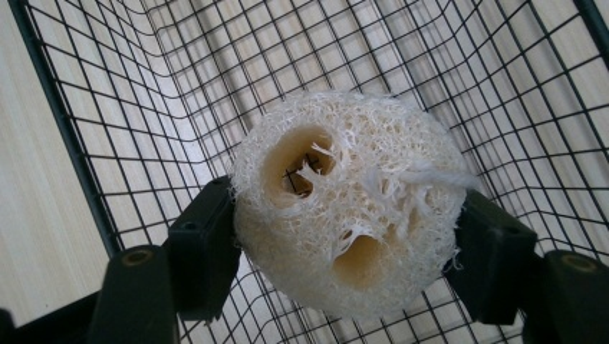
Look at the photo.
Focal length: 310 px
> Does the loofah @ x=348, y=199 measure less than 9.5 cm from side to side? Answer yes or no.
Yes.
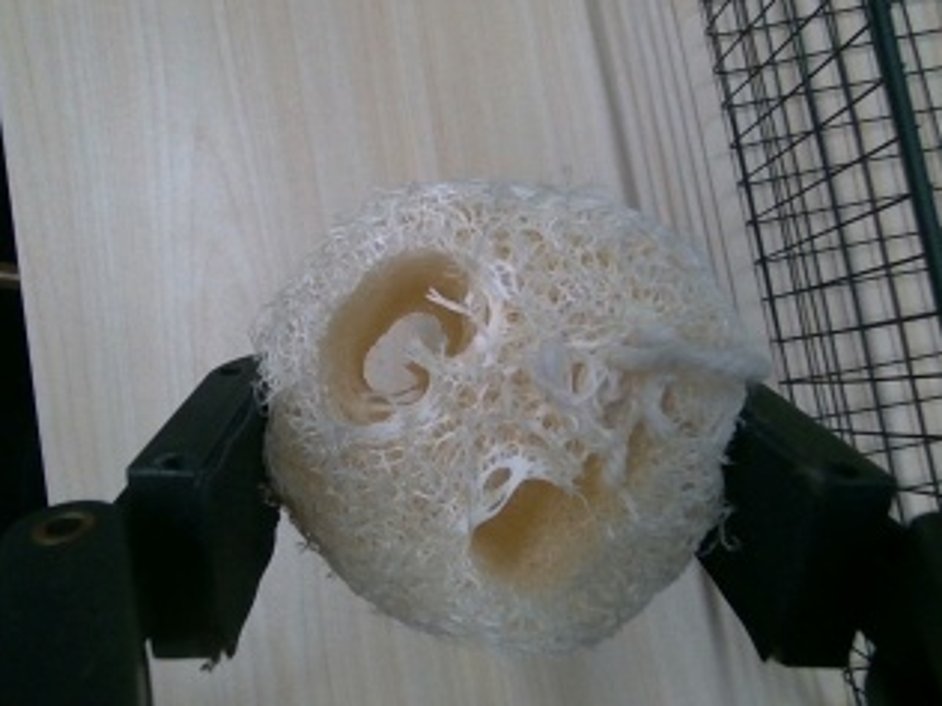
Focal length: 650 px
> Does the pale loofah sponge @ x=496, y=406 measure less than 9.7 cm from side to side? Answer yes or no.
Yes.
